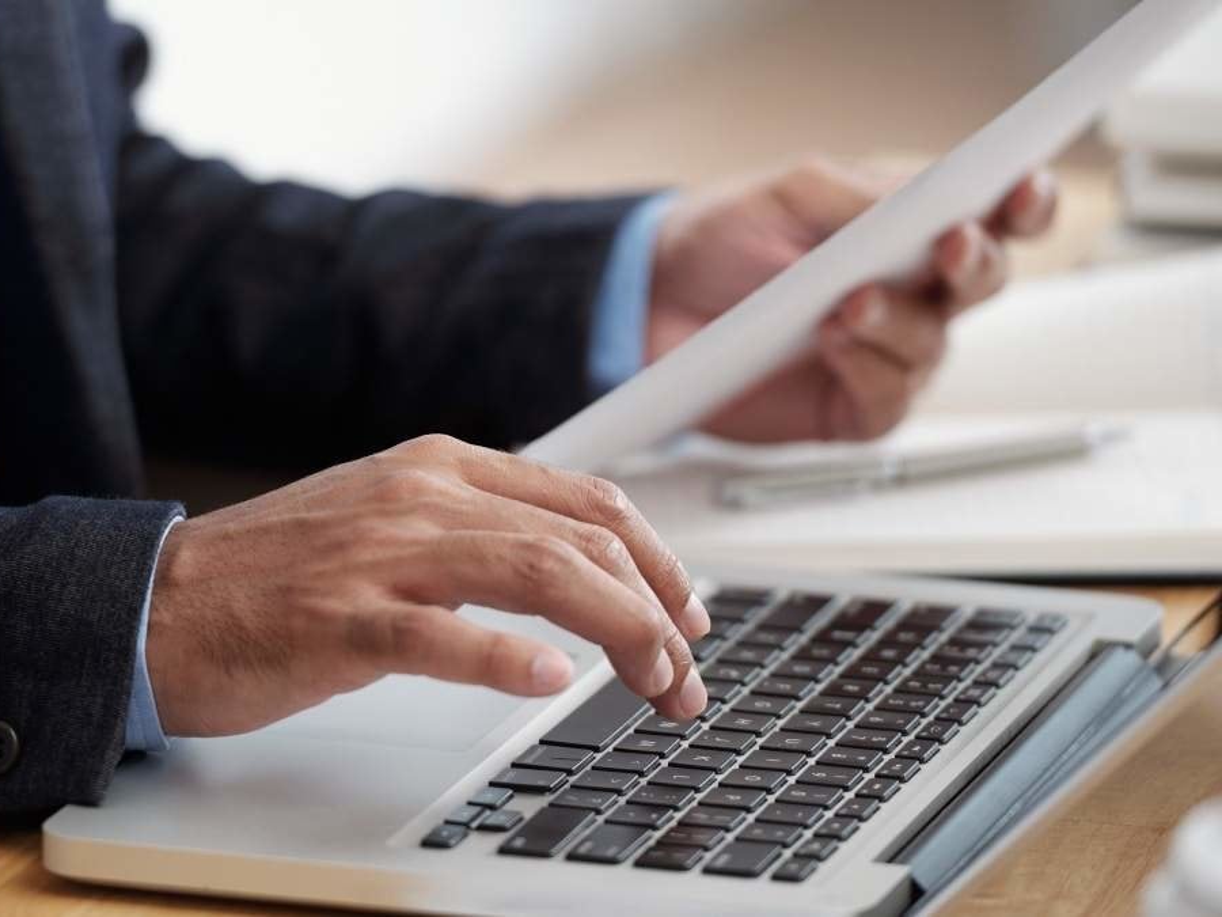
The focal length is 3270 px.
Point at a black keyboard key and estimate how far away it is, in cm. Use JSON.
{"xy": [598, 719], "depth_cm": 92.2}
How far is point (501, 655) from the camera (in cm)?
83.8
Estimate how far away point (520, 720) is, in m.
0.926
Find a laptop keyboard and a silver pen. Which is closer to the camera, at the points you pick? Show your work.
Laptop keyboard: pixel (759, 739), depth ≈ 90.2 cm
Silver pen: pixel (906, 469), depth ≈ 118.1 cm
Depths: 90.2 < 118.1
Closer: laptop keyboard
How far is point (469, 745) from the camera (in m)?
0.907
